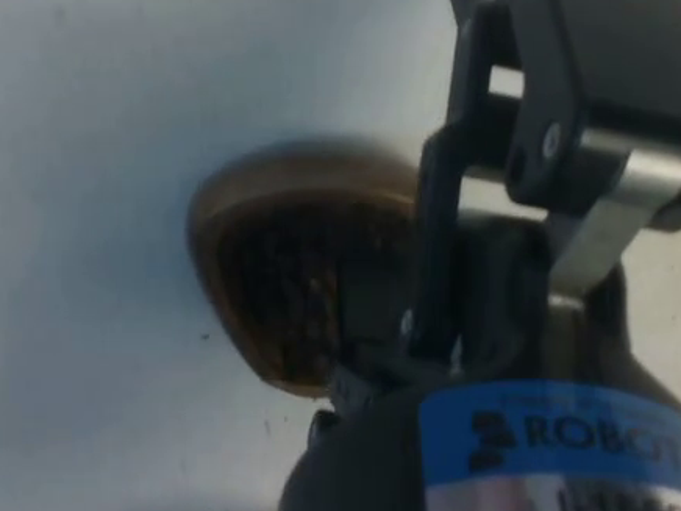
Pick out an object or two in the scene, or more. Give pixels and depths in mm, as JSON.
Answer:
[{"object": "cup", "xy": [277, 247], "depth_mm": 292}]

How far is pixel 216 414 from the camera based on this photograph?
0.350 meters

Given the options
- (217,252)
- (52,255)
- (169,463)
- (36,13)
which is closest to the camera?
(36,13)

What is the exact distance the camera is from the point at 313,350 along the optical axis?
31.3cm

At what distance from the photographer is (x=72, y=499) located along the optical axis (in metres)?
0.372

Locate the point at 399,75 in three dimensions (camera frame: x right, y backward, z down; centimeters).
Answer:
(1.7, -27.2, -5.1)

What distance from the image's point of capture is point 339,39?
0.865 feet

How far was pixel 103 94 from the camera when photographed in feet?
0.880

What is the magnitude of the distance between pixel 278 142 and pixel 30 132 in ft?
0.238

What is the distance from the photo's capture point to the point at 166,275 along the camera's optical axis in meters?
0.309

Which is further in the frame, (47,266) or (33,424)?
(33,424)

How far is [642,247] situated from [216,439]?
167mm

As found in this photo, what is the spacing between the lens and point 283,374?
316 mm

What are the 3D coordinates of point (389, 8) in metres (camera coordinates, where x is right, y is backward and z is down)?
(0.013, -0.260, -0.067)

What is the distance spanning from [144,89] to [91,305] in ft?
0.274

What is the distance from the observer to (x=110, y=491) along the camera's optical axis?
0.371 m

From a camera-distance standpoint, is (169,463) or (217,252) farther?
(169,463)

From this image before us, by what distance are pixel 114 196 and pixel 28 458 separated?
0.414 ft
